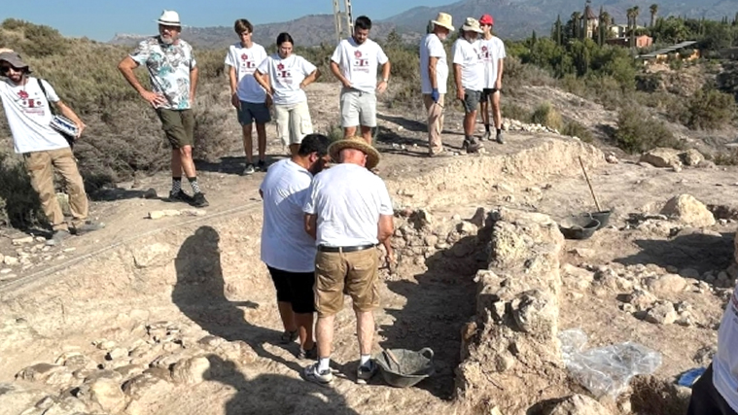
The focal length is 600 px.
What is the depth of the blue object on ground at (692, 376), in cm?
385.6
